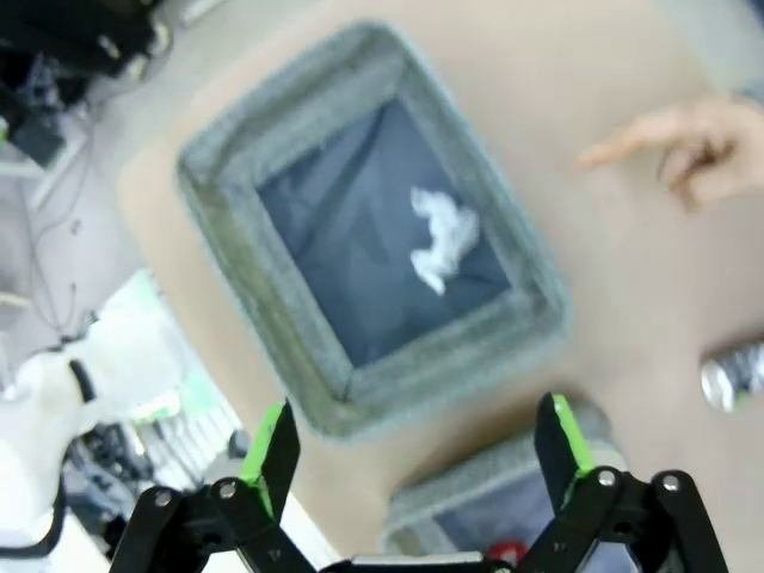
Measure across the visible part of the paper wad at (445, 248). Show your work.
Actual size ≈ 8.4 cm
Edges: (445, 193), (445, 291)
Size in pixels = 291 − 193 = 98 px
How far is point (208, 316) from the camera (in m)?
0.440
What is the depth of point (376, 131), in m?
0.374
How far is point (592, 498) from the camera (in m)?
0.084
